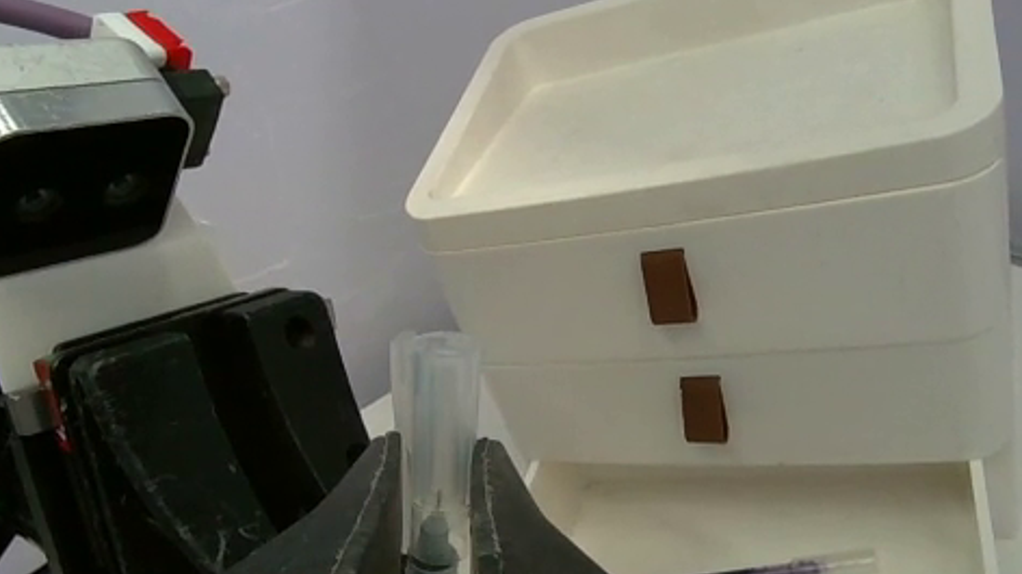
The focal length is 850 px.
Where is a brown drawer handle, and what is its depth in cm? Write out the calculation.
Location: (670, 289)
Endpoints: (661, 251), (676, 323)
Size in the image = √((676 − 661)² + (323 − 251)²) = 74 px
True size ≈ 3.5 cm
Depth = focal length × true size / size in the image = 850 × 3.5 / 74 = 40.2 cm
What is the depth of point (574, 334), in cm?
43.8
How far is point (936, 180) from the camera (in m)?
0.327
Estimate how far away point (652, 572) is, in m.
0.511
